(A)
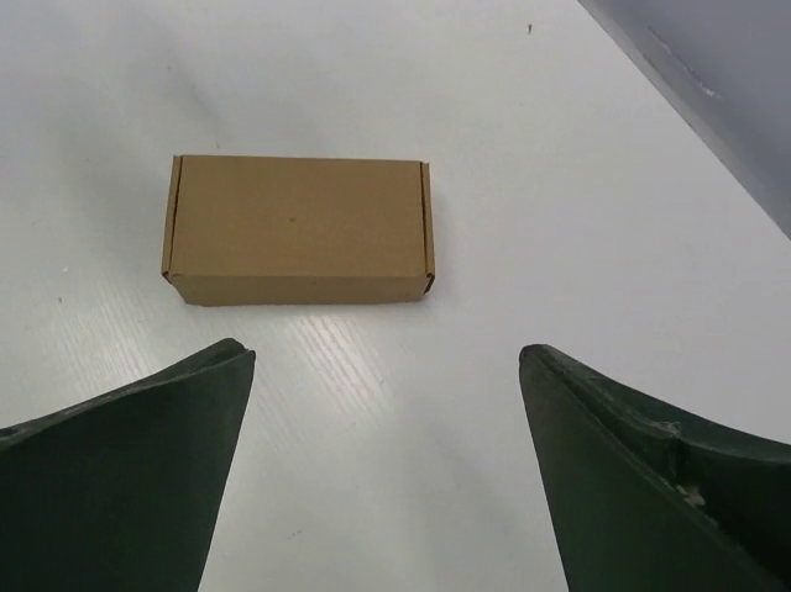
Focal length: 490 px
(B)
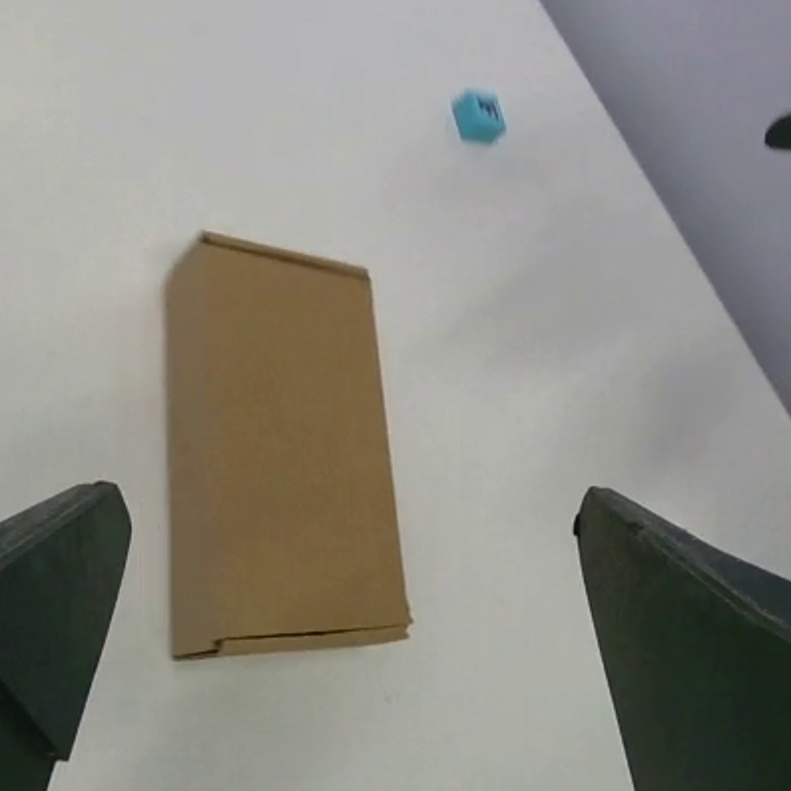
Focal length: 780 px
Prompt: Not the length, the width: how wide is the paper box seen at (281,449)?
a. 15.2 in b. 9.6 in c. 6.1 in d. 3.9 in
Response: d.

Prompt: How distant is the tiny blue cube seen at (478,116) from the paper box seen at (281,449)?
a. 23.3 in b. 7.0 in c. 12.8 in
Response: c.

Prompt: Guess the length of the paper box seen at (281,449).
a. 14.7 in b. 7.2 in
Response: b.

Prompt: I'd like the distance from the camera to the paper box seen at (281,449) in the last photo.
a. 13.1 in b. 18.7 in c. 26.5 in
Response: a.

